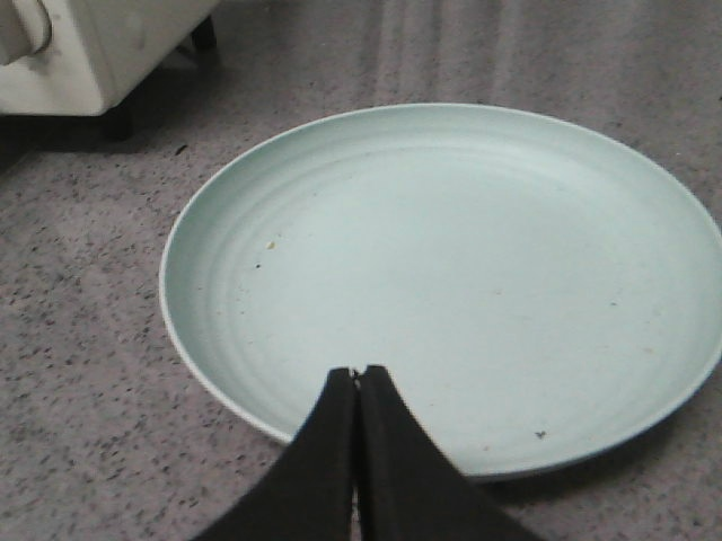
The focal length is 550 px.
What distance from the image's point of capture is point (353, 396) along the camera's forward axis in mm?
98

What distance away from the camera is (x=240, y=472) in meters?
0.166

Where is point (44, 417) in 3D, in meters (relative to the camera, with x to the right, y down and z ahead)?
(-0.106, 0.053, 0.184)

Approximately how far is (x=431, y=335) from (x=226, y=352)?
0.073 metres

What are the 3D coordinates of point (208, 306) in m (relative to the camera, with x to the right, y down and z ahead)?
(-0.060, 0.018, 0.211)

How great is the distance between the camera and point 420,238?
0.239 metres

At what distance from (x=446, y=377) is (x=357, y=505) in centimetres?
8.3

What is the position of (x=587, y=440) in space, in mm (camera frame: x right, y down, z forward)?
(65, 53, 164)

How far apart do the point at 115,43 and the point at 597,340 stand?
27.0 cm

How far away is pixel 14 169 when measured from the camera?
30.8 centimetres

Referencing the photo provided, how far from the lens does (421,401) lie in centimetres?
17.9

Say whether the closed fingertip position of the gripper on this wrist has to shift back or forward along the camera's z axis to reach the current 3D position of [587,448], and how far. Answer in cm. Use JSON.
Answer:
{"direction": "forward", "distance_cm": 3.0}

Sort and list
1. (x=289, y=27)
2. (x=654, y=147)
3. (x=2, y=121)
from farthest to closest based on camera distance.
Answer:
(x=289, y=27) > (x=2, y=121) > (x=654, y=147)

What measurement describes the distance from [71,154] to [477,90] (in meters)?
0.246

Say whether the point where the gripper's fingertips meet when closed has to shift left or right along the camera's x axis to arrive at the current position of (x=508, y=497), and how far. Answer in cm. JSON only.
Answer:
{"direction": "right", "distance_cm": 4.0}

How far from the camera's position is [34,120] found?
35.4cm

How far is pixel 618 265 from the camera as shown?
21.7 centimetres

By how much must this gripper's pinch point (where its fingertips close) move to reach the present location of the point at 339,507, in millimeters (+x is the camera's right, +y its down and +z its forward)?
(-4, -2, -50)

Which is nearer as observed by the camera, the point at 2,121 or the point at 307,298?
the point at 307,298

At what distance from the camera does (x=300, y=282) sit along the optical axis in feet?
0.731

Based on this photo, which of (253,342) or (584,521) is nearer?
(584,521)

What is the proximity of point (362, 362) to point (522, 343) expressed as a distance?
2.23 inches

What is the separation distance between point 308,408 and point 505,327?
7.6 centimetres

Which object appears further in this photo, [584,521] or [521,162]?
[521,162]

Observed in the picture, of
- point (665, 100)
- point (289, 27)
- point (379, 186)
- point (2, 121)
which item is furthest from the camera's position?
point (289, 27)

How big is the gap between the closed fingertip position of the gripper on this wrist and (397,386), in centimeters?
6.9

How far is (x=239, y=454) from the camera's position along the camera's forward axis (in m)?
0.171
